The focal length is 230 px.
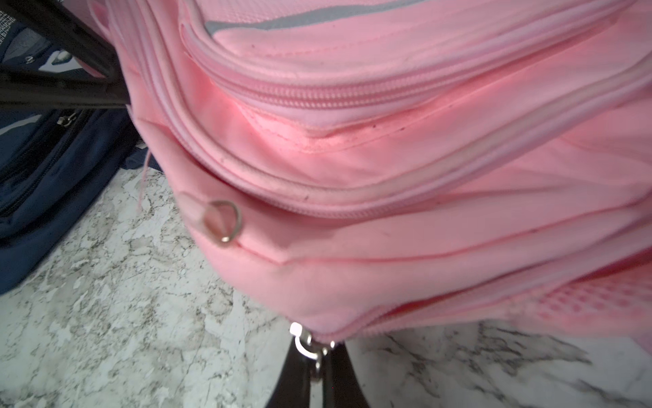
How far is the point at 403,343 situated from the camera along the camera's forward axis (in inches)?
4.40

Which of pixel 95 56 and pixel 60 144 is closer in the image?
pixel 95 56

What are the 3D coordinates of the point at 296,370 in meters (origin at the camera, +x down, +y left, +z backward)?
(0.046, 0.007, -0.066)

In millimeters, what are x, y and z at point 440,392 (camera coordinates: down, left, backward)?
(79, -54, -101)

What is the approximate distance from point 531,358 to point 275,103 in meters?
0.145

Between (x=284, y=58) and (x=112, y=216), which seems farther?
(x=112, y=216)

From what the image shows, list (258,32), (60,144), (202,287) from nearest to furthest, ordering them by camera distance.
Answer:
(258,32) → (202,287) → (60,144)

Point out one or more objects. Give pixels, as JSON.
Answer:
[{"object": "metal ring", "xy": [222, 220]}]

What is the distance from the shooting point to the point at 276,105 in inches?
3.27

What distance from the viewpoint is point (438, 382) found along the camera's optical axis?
0.103 metres

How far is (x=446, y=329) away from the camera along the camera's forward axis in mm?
110

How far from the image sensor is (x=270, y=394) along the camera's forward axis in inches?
4.59

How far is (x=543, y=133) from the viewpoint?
0.247ft

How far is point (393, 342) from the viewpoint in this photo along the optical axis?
11.3 centimetres

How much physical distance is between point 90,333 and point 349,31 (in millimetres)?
239

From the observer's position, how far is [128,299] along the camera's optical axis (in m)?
0.164

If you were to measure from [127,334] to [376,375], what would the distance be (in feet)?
0.532

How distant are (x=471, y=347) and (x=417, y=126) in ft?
0.321
